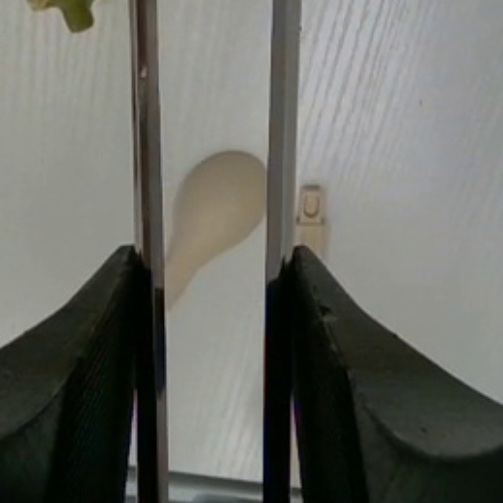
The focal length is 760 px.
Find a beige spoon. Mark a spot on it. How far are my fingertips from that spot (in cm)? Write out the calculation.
Where the fingertips would meet: pixel (213, 254), depth: about 14.9 cm
Beige spoon: pixel (221, 202), depth: about 30.3 cm
Ahead = object depth - fingertip depth = 30.3 - 14.9 = 15.4 cm
Right of the fingertips: about 0.0 cm
Down from the fingertips: about 0.0 cm
Distance = sqrt(ahead^2 + right^2 + down^2) = sqrt(15.4^2 + 0.0^2 + 0.0^2) = 15.4 cm
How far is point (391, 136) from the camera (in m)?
0.297
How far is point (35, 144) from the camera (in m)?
0.293
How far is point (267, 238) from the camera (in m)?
0.280
